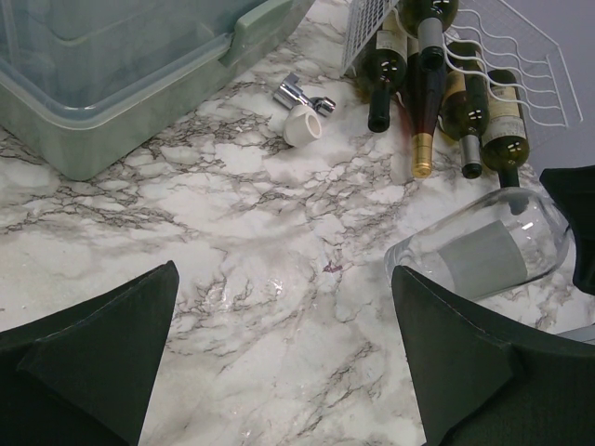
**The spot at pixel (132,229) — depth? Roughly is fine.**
34 cm

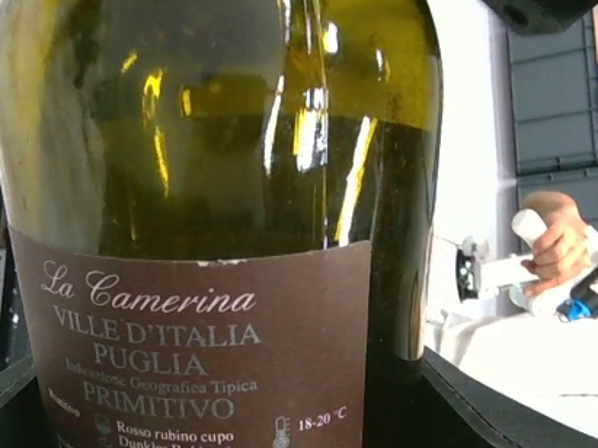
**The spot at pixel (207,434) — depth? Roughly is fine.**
7 cm

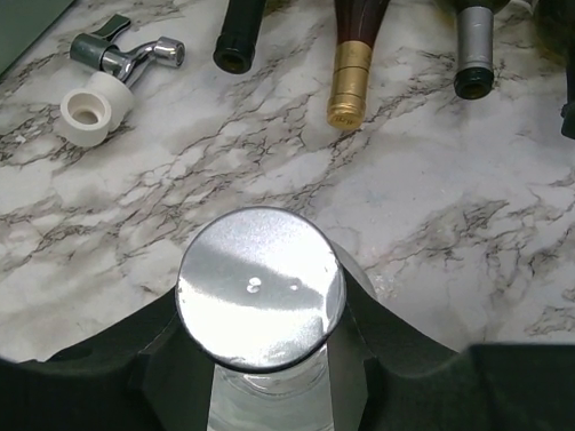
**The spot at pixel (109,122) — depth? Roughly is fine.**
33 cm

